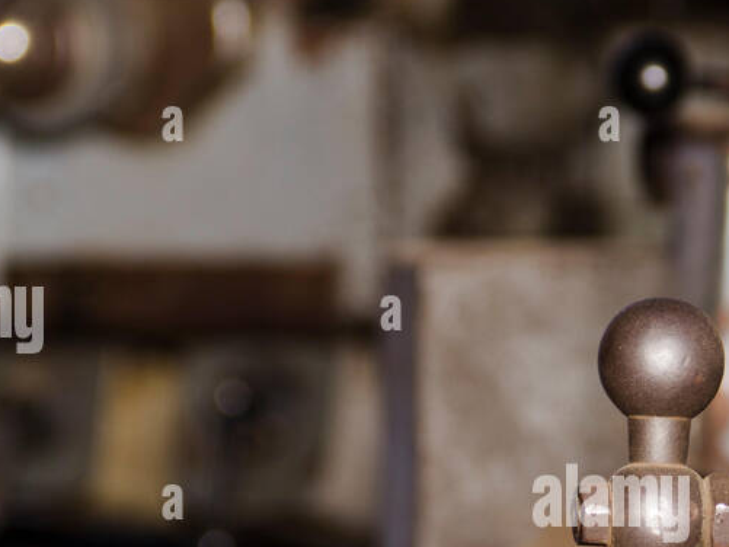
<question>If I drew a straight line from the ball-shaped knob seen at column 661, row 360 to point column 654, row 479, how long would it be (millimeters)?</question>
<answer>31</answer>
<question>Please tell me the depth of the ball-shaped knob seen at column 661, row 360 as seen from the camera. Report lengths in millimeters.</question>
<answer>825</answer>
<question>How far from the camera would you say point column 654, row 479 is (millimeters)?</question>
<answer>819</answer>
